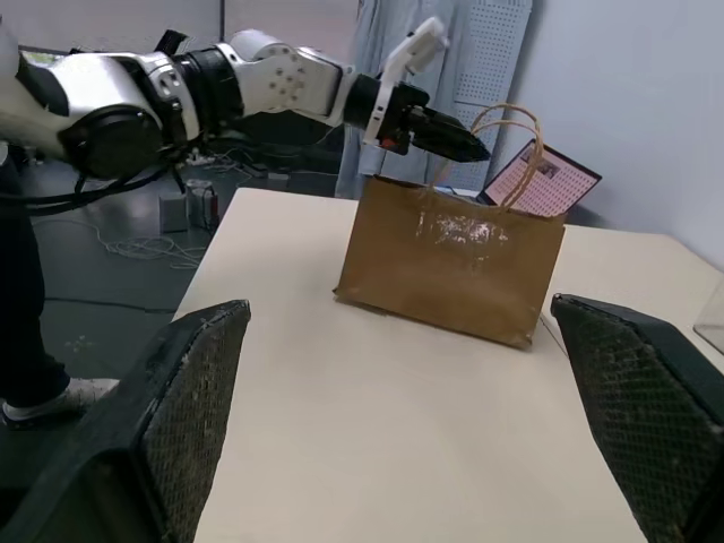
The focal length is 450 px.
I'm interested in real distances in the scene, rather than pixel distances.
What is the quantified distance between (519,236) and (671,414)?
1.205 feet

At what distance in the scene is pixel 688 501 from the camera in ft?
0.201

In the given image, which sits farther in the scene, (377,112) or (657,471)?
(377,112)

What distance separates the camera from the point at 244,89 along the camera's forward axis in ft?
1.128

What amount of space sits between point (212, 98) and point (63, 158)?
0.111 meters

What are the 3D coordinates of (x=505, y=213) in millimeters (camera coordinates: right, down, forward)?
(135, -54, 411)

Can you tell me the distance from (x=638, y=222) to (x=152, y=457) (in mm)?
982

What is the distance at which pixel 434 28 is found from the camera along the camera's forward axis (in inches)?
14.29

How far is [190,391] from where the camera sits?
6.9 cm

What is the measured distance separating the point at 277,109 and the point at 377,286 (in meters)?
0.189

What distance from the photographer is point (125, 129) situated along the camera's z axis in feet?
0.936

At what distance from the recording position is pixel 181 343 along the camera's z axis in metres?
0.072

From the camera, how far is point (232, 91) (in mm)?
339

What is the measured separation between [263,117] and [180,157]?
8.6 cm

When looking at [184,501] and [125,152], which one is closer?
[184,501]

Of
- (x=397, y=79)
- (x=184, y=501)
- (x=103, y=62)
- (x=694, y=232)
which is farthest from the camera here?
(x=694, y=232)

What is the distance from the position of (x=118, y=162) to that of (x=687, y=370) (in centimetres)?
32.5

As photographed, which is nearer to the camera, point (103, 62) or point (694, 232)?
point (103, 62)

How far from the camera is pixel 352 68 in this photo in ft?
1.255

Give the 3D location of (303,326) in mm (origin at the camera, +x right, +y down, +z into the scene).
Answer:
(-50, 50, 410)

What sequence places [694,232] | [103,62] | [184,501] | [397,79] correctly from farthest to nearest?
1. [694,232]
2. [397,79]
3. [103,62]
4. [184,501]

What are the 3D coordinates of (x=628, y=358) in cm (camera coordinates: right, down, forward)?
(4.6, 1.5, 7.4)

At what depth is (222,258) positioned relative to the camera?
1.625 feet
